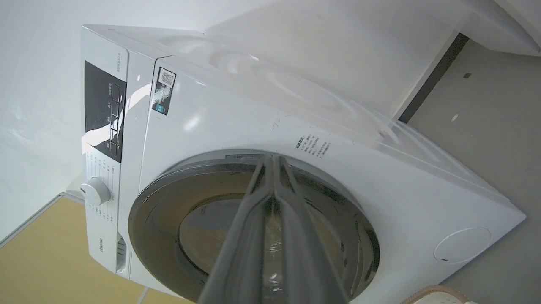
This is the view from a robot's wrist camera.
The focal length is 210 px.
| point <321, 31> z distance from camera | 687mm |
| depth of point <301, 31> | 692mm |
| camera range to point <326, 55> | 718mm |
